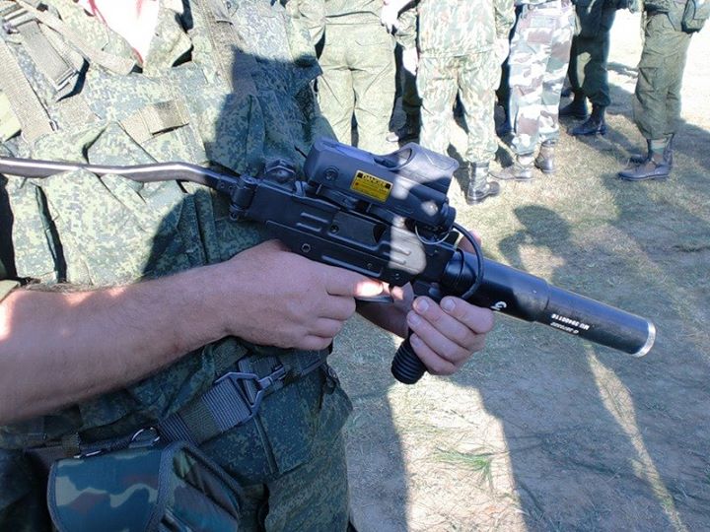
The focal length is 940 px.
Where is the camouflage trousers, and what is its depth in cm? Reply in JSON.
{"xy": [358, 83], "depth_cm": 487.9}
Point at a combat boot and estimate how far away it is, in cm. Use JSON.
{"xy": [651, 163], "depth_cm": 482.3}
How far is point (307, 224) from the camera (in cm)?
202.5
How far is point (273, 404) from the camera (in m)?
2.036
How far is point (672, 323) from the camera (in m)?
3.681
